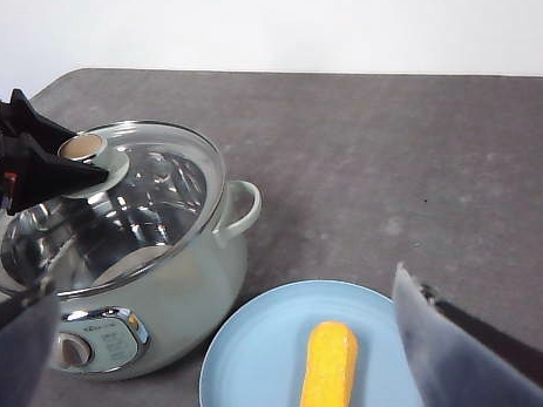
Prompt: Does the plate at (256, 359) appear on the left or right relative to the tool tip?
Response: Right

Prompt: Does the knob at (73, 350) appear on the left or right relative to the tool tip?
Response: Left

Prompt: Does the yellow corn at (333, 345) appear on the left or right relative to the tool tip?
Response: Right

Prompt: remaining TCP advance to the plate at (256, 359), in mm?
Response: 276 mm

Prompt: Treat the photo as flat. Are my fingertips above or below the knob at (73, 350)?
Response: Above

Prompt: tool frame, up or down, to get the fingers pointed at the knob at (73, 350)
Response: Down

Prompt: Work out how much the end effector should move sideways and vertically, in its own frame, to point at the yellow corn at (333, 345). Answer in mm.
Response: 85 mm right and 202 mm down

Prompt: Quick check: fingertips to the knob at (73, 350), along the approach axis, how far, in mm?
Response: 233 mm

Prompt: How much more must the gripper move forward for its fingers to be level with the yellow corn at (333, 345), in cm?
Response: 24.3 cm

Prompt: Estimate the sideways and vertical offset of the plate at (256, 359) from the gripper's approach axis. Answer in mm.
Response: 25 mm right and 244 mm down

